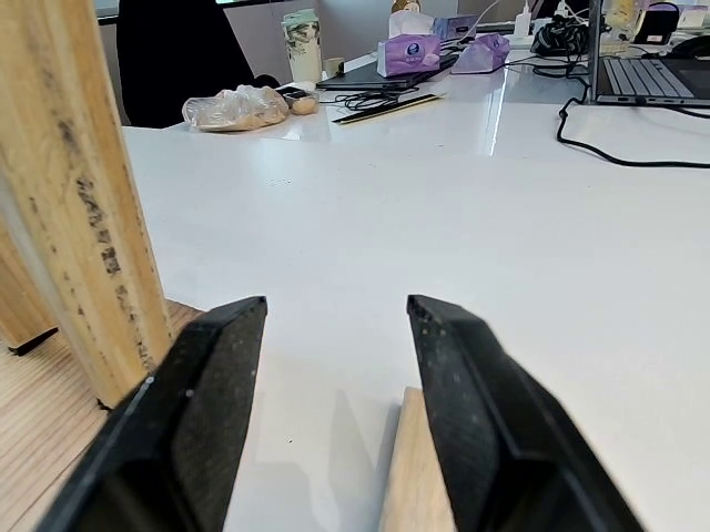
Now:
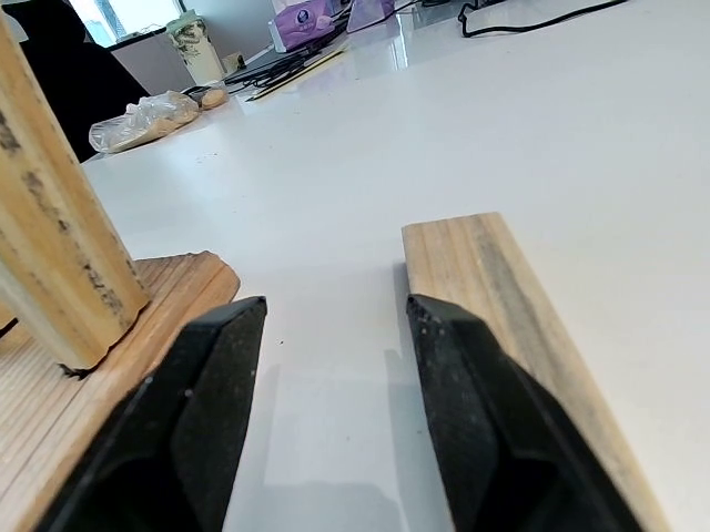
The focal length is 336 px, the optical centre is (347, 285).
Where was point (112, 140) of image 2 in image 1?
[202, 119]
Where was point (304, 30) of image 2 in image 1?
[410, 62]
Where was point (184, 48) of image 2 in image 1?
[293, 43]
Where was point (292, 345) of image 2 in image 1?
[298, 447]
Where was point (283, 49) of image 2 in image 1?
[384, 74]
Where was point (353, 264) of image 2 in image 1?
[373, 379]
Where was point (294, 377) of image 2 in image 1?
[290, 484]
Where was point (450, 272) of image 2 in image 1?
hidden
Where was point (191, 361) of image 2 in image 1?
on the gripper
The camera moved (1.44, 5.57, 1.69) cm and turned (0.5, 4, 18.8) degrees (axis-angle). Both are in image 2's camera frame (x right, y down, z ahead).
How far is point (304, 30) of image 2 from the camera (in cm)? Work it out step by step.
Match in image 1: (410, 62)
Lens distortion: small
Without the rotation = (410, 62) rotated by (-0.5, -4, -18.8) degrees = (312, 62)
Disparity in y = 62 − 30 = 32 px
Pixels from centre = 62 − 285 = -223 px
Depth = (focal length × move down − pixels from centre × move ahead) / disparity = (336 × 5.57 − (-223) × 1.69) / 32 = (1871.52 − (-376.87)) / 32 = 2248.39 / 32 = 70.3 cm
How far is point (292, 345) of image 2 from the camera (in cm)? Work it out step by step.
Match in image 1: (298, 447)
Lens distortion: small
Without the rotation = (298, 447) rotated by (-0.5, -4, -18.8) degrees = (330, 463)
Disparity in y = 463 − 345 = 118 px
Pixels from centre = 463 − 285 = 178 px
Depth = (focal length × move down − pixels from centre × move ahead) / disparity = (336 × 5.57 − 178 × 1.69) / 118 = (1871.52 − 300.82) / 118 = 1570.7 / 118 = 13.3 cm
